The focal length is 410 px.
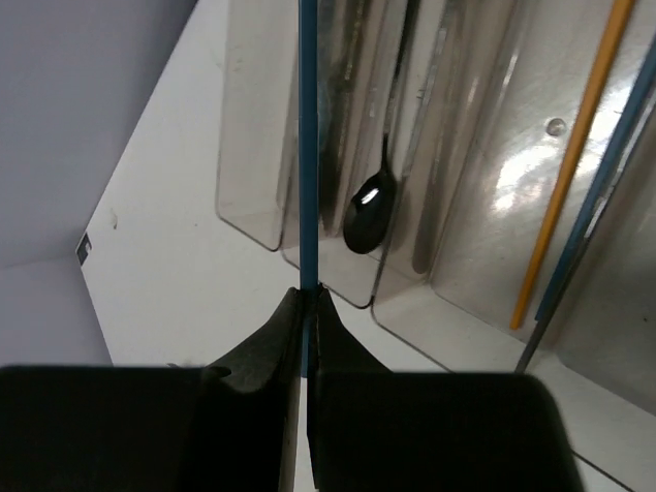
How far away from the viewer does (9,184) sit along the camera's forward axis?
21.40 inches

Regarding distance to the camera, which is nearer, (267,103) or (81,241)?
(267,103)

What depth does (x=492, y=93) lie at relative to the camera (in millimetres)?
214

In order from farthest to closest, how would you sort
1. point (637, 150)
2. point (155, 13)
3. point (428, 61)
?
1. point (155, 13)
2. point (428, 61)
3. point (637, 150)

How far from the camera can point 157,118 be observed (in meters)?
0.482

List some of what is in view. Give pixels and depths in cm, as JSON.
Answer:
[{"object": "orange chopstick", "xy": [567, 164], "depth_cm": 19.3}, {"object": "blue chopstick", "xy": [305, 144], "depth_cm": 12.8}, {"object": "black spoon", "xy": [367, 219], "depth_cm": 26.1}]

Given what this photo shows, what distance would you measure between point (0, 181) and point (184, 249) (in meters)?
0.277

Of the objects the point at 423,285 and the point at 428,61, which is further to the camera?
the point at 423,285

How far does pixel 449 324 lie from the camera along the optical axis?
255 millimetres

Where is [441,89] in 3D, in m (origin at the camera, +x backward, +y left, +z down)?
(-0.233, -0.065, -0.090)

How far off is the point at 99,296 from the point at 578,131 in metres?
0.822

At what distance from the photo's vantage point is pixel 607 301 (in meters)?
0.192

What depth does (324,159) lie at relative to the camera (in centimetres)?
30.1

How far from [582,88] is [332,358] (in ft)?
0.599

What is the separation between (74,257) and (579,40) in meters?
0.957

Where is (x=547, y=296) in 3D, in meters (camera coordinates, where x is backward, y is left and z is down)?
(-0.211, -0.115, 0.026)

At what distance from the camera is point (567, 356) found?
0.685 ft

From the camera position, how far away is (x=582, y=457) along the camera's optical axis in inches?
8.37
